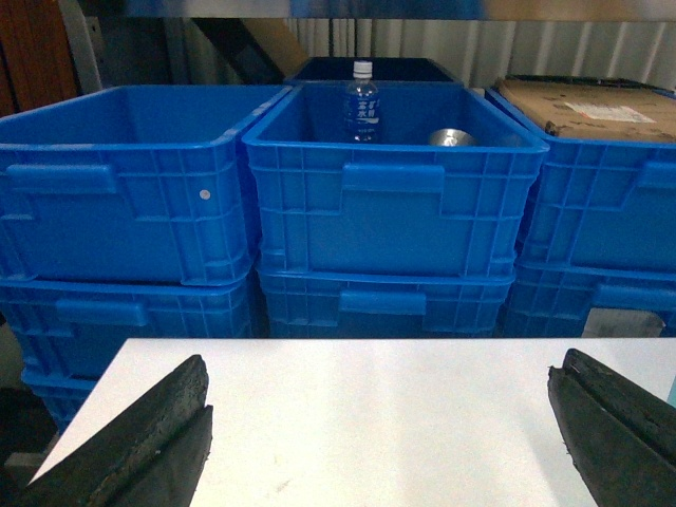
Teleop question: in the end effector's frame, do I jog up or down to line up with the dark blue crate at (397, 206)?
down
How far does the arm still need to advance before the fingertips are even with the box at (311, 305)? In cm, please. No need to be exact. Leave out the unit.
36
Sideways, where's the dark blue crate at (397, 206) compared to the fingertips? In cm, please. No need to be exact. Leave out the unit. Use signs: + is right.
5
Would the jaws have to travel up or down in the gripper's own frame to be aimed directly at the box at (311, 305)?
down
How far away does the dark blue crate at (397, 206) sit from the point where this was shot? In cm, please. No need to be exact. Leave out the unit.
46
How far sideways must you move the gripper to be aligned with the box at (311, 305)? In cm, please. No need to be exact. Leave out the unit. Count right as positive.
-5
